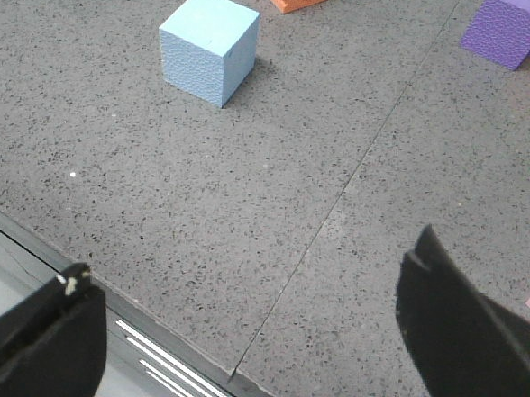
- side shift to align with the purple cube: Right: 9.4 in.
- TCP advance needed to reach the purple cube: 13.7 in.
- Image vertical correction to aim the fingers at the purple cube: Up.
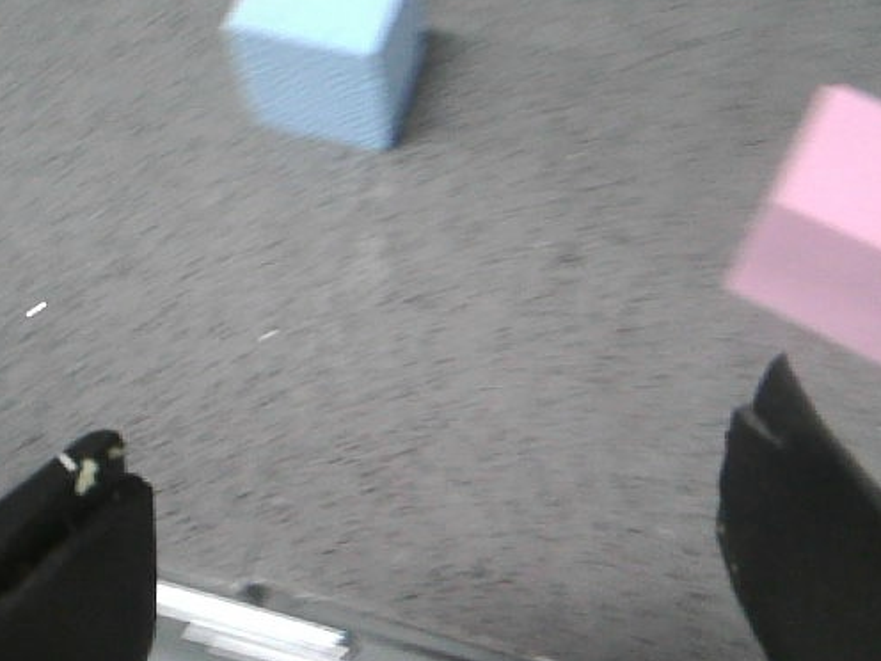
- side shift to align with the pink cube: Right: 5.4 in.
- TCP advance needed to reach the pink cube: 6.3 in.
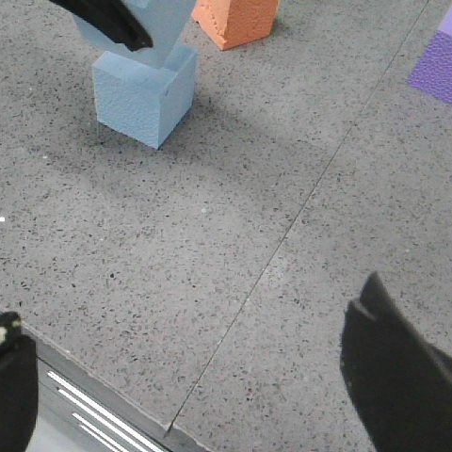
- side shift to align with the purple cube: Right: 9.4 in.
- TCP advance needed to reach the purple cube: 13.6 in.
